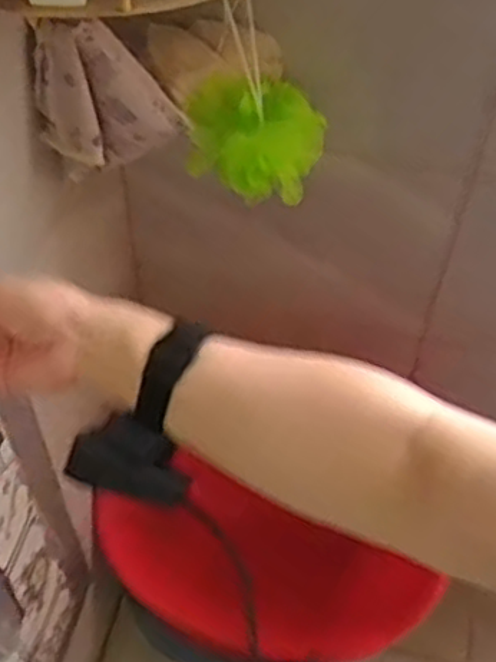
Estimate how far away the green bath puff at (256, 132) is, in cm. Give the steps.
Opposite edges: (189, 134), (326, 134)
Actual span: about 13.1 cm
Apparent span = 326 - 189 = 137 px
Focal length: about 830 px
Depth = focal length * actual span / apparent span = 830 * 13.1 / 137 = 79.4 cm
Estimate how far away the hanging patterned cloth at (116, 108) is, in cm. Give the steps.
Opposite edges: (79, 20), (79, 177)
Actual span: about 13.4 cm
Apparent span = 177 - 20 = 157 px
Depth = focal length * actual span / apparent span = 830 * 13.4 / 157 = 70.8 cm
